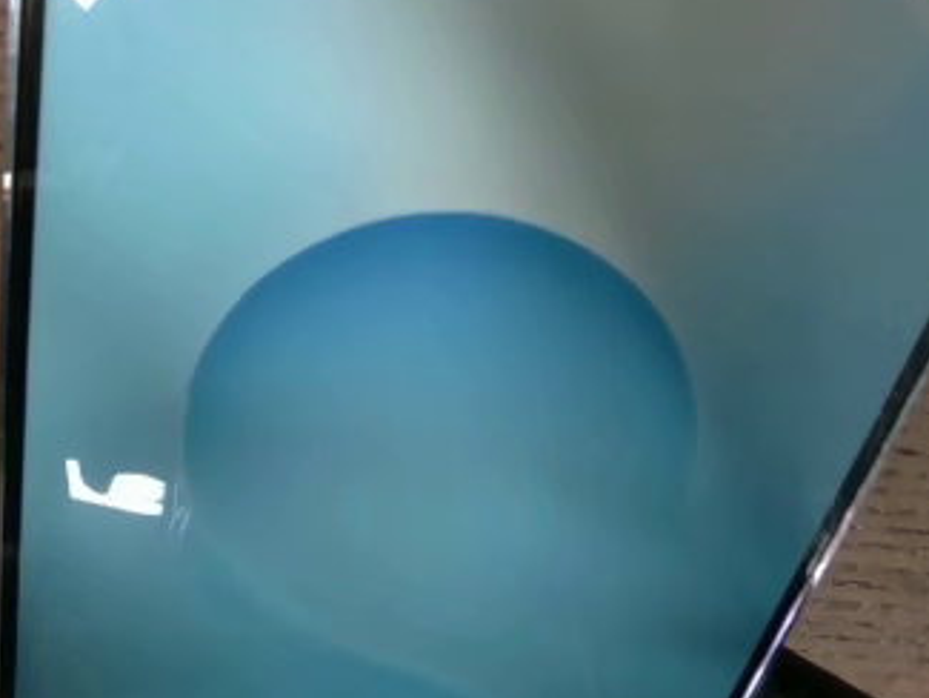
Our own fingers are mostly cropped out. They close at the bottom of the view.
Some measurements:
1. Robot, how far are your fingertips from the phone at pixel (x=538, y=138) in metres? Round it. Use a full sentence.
The gap between the jaw tips and the phone is about 0.06 m.
